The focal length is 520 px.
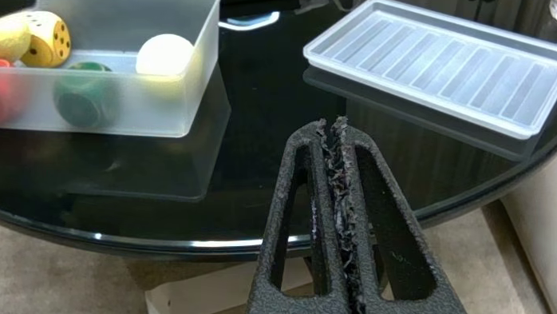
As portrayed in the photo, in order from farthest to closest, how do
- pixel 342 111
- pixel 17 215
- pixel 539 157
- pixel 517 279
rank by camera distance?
pixel 517 279 → pixel 342 111 → pixel 539 157 → pixel 17 215

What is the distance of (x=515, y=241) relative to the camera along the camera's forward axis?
3.008ft

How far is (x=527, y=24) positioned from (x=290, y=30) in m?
0.296

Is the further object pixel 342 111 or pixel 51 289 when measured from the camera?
pixel 51 289

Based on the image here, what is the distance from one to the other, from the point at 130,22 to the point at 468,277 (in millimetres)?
655

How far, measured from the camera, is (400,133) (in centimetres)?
49.8

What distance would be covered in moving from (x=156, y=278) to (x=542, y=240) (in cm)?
62.8

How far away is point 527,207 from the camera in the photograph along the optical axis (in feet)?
2.860

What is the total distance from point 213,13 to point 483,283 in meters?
0.626

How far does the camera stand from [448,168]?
1.512 feet

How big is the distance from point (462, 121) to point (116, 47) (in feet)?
1.279

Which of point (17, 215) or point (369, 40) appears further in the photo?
point (369, 40)

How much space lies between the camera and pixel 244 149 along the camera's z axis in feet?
1.595

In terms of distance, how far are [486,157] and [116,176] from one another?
0.330 meters

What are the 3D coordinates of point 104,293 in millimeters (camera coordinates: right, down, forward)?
(-285, 222, 853)

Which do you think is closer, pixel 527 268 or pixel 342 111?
pixel 342 111

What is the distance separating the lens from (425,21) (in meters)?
0.646

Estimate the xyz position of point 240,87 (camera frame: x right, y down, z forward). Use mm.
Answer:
(-41, -75, 561)

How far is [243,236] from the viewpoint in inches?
15.93

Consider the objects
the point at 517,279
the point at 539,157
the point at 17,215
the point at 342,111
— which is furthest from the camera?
the point at 517,279

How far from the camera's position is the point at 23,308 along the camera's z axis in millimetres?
834

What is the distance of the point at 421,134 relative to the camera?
496 millimetres

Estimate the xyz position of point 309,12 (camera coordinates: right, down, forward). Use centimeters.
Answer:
(4.0, -19.1, 68.7)
